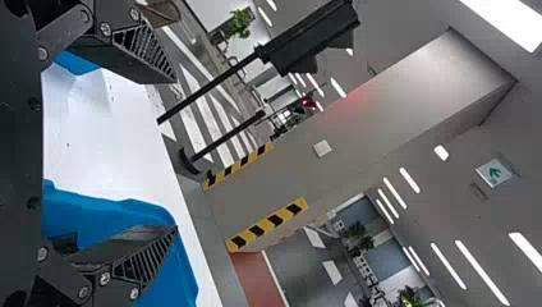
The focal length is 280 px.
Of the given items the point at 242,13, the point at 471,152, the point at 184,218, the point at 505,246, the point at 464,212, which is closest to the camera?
the point at 184,218

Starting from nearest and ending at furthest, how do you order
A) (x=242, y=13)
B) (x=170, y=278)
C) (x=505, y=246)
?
(x=170, y=278) → (x=505, y=246) → (x=242, y=13)

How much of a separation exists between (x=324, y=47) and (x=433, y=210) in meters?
5.104

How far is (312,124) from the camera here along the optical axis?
2.560m

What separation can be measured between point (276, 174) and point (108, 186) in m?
2.108

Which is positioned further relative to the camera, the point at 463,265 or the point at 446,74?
the point at 463,265

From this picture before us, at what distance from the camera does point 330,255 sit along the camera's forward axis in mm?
8172

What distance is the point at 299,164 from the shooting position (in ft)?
8.089

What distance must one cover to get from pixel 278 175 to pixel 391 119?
108.7cm

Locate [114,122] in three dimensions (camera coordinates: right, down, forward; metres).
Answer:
(-0.306, -0.057, 0.525)

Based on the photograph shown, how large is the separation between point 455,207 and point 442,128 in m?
3.025

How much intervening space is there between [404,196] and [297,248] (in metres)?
3.861

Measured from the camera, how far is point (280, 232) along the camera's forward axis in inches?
105.68

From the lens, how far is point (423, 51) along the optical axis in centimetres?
244.7

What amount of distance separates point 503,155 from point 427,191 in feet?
9.286

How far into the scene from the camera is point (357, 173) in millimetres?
2288

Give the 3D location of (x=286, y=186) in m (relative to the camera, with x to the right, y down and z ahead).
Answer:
(0.103, 0.296, 2.434)

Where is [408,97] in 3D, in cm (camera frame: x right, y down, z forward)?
(113.3, -46.3, 235.1)

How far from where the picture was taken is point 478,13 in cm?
202.3

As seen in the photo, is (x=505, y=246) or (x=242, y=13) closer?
(x=505, y=246)

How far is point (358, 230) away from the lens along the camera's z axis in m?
10.067

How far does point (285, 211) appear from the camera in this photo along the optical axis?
7.804ft

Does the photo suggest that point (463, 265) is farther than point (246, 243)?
Yes
